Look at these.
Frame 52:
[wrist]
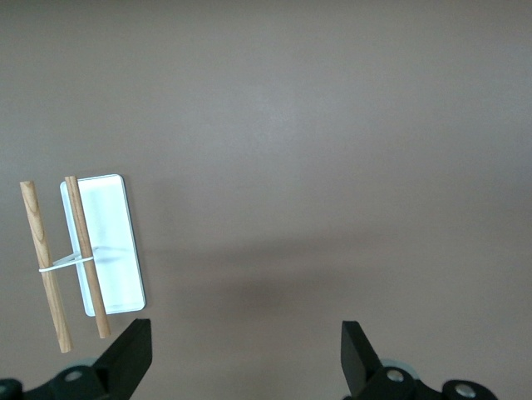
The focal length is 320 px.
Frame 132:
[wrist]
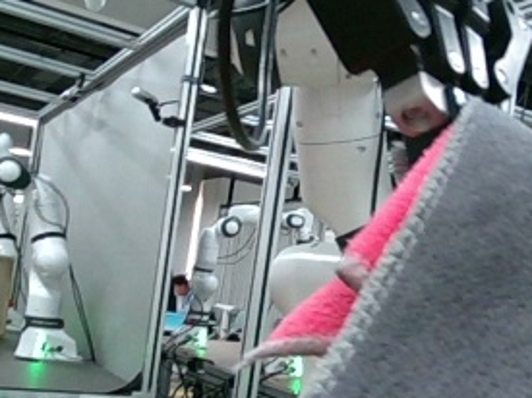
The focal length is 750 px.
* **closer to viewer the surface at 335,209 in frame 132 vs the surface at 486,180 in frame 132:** surface at 486,180 in frame 132
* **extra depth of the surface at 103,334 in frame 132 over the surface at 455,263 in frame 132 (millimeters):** 2373
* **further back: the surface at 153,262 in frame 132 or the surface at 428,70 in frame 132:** surface at 153,262 in frame 132
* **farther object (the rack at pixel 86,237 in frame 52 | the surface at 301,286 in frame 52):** surface at 301,286 in frame 52
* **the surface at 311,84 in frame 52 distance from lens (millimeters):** 526
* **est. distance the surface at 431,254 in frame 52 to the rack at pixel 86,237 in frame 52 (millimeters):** 552
